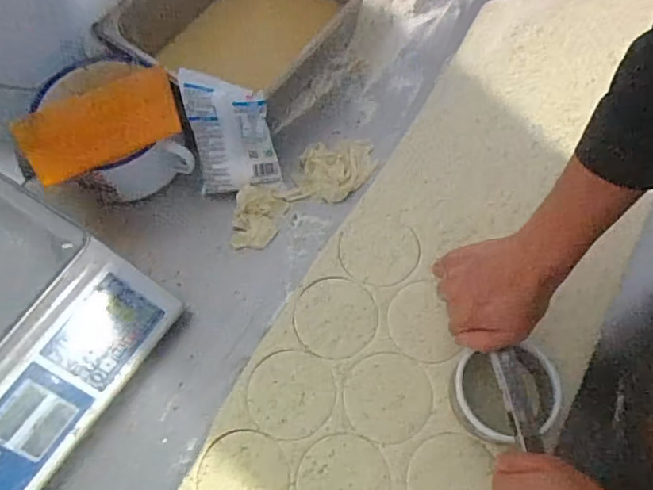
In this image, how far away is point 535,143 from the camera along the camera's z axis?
70.8cm

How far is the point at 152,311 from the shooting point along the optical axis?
60.0 centimetres

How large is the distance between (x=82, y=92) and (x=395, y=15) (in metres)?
0.48

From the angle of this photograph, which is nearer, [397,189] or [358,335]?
[358,335]

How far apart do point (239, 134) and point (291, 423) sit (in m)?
0.35

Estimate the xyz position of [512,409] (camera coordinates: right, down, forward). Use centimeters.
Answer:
(18.6, 16.5, 50.9)

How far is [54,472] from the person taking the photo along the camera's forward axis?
548 mm

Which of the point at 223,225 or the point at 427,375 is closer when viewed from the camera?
the point at 427,375

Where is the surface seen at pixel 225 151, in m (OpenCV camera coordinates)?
(-0.128, -0.119, 0.664)

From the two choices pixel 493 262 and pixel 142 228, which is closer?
pixel 493 262

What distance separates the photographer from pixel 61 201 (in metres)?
0.64

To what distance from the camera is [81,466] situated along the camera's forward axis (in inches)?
22.00

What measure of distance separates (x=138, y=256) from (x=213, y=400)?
0.20 metres

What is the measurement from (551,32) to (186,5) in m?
0.57

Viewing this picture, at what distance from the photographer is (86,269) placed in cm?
57.2

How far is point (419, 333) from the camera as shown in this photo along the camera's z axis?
0.60 m

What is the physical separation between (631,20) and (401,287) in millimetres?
574

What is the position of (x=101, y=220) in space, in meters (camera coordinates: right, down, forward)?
(-0.280, -0.030, 0.654)

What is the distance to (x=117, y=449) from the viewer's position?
1.867ft

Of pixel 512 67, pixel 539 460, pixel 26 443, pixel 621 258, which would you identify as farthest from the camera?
pixel 512 67

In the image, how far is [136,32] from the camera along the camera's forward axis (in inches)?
33.32

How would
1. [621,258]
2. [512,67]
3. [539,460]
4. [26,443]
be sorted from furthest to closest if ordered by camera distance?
[512,67]
[621,258]
[26,443]
[539,460]

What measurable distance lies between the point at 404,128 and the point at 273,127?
0.19 m
